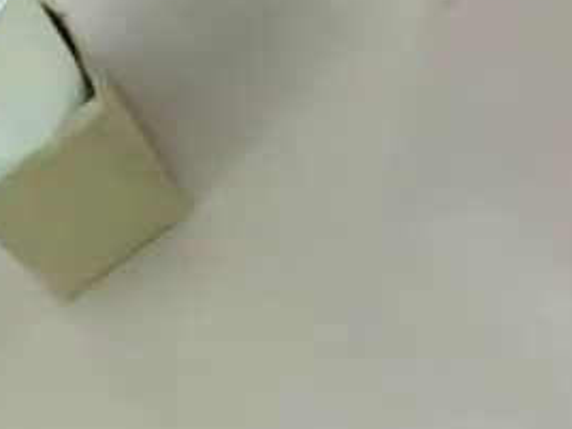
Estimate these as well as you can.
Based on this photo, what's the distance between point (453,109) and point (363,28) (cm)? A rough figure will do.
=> Roughly 8cm in a straight line.
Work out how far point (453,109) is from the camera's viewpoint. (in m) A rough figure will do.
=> Roughly 0.38m.
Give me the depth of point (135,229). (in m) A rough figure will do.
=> Depth: 0.39m.
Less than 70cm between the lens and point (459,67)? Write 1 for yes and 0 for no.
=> 1
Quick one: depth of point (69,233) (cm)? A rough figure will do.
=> About 37cm from the camera.
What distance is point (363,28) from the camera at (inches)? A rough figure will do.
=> The camera is 17in from point (363,28).
